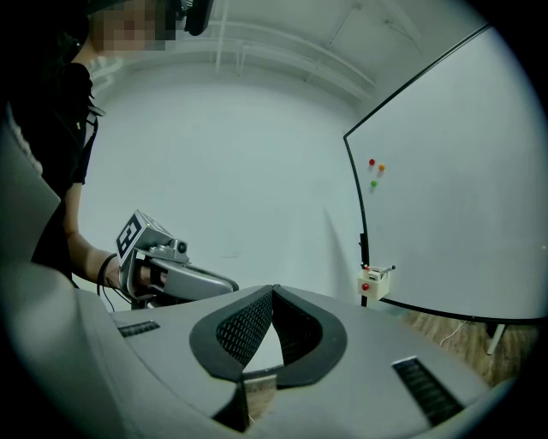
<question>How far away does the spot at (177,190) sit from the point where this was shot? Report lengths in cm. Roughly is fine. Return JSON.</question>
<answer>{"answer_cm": 74}</answer>
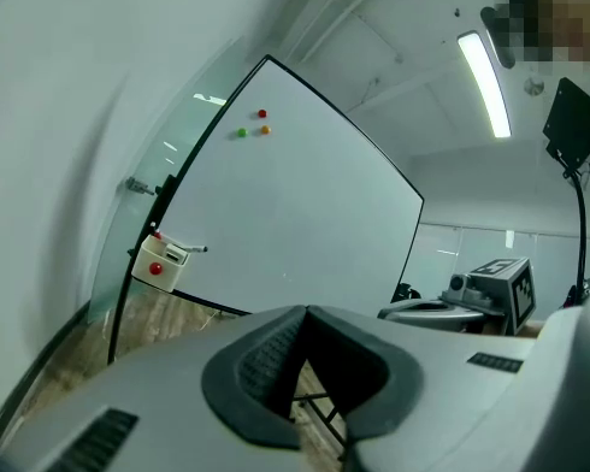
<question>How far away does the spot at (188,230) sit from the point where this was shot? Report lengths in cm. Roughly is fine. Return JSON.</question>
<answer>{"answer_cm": 50}</answer>
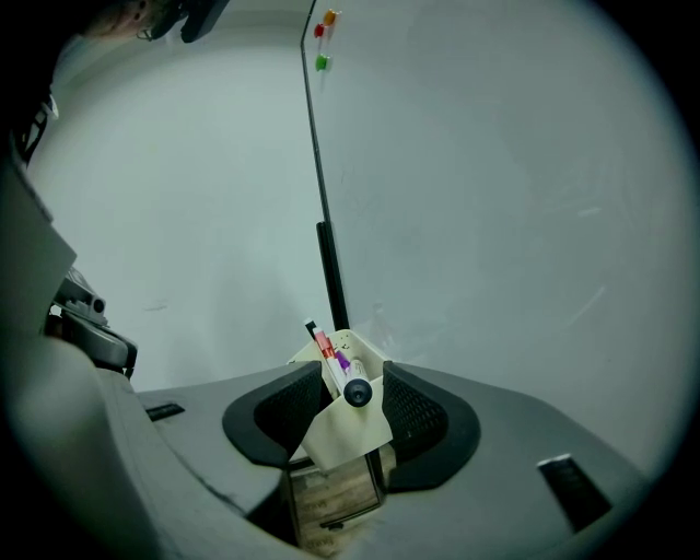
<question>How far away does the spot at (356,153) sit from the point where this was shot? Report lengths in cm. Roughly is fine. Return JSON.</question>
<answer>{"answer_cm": 12}</answer>
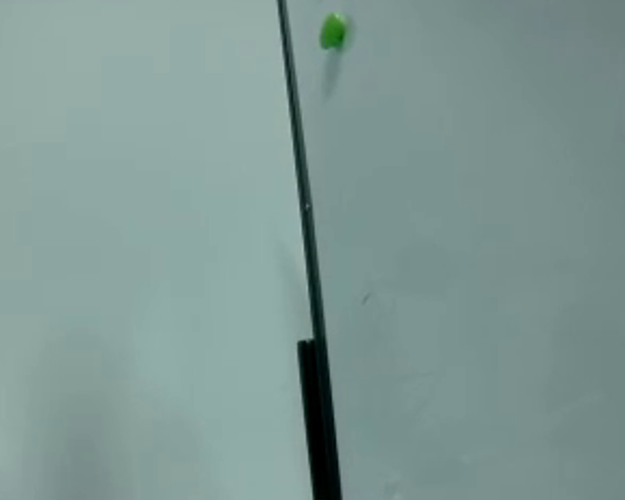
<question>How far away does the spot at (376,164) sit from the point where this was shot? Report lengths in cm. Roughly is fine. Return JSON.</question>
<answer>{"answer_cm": 20}</answer>
